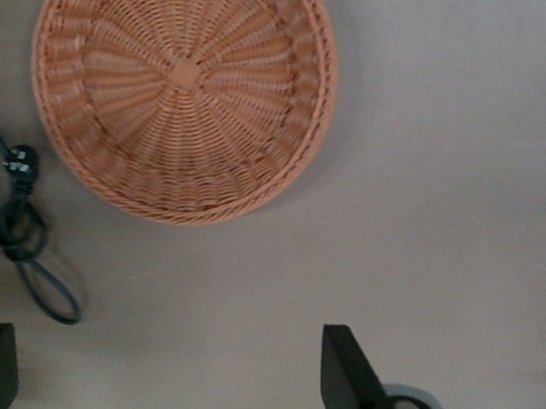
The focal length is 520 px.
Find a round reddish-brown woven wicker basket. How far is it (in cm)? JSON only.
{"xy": [185, 48], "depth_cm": 52.3}
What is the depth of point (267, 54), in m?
0.513
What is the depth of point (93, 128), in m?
0.551
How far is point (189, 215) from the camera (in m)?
0.527
